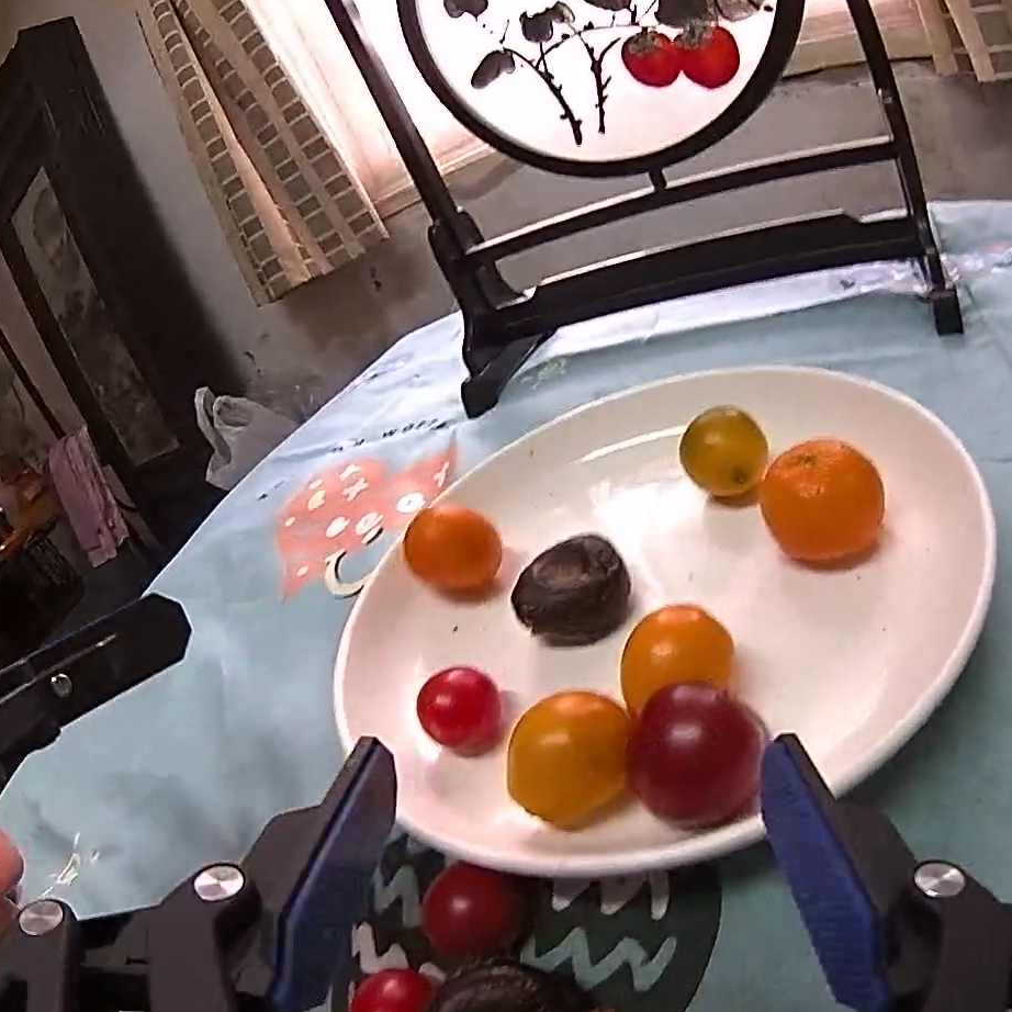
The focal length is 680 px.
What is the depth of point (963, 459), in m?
0.208
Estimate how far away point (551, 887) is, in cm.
19.2
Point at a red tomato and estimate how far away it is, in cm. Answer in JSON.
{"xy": [384, 1010], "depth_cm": 15.3}
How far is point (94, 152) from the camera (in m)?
1.046
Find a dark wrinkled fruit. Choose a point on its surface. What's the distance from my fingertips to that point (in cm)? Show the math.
Where the fingertips would meet: at (586, 761), depth ≈ 12.9 cm
Dark wrinkled fruit: at (574, 594), depth ≈ 24.8 cm
Ahead = object depth - fingertip depth = 24.8 - 12.9 = 11.9 cm
Right of the fingertips ≈ -0.4 cm
Down from the fingertips ≈ -3.0 cm
Total distance = √(ahead² + right² + down²) = √(11.9² + (-0.4)² + (-3.0)²) = 12.3 cm
